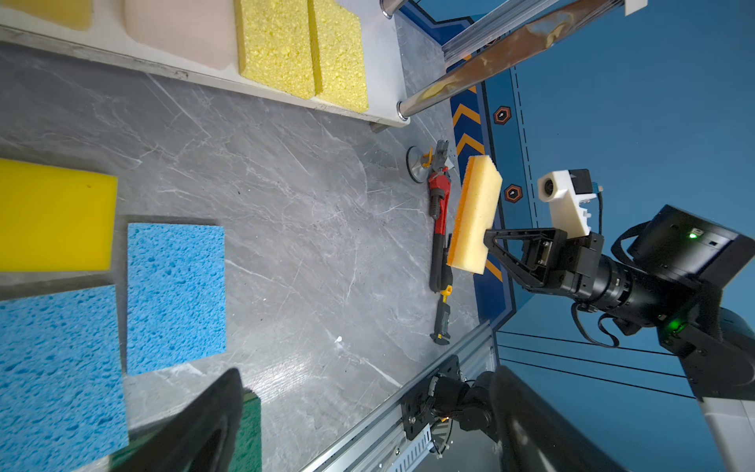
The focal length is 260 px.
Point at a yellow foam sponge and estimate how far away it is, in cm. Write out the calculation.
Pixel: (56, 203)
Endpoints: (58, 167), (58, 270)
Size in the image = 270 - 167 = 103 px
True size ≈ 7.0 cm
Depth = focal length × true size / size in the image = 260 × 7.0 / 103 = 17.7 cm
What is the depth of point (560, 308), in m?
0.642
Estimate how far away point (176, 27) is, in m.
0.198
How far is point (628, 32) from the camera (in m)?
0.531
